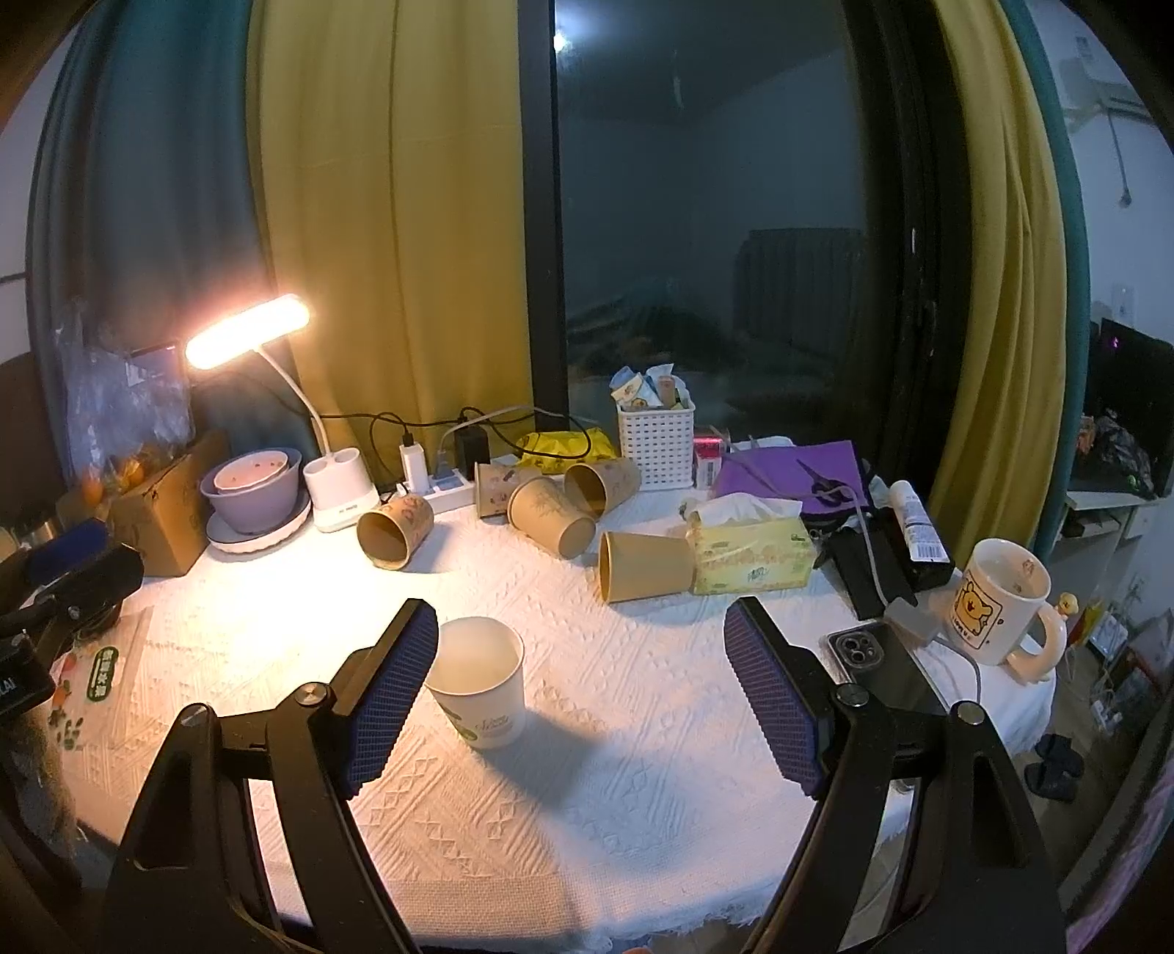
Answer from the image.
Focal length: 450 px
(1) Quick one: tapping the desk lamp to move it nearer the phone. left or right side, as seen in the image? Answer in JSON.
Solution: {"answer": "left"}
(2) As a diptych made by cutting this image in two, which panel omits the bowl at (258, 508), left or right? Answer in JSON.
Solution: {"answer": "right"}
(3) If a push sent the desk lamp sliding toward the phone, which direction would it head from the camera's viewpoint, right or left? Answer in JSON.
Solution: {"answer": "right"}
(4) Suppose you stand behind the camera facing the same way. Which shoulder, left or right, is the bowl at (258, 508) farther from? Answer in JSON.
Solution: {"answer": "right"}
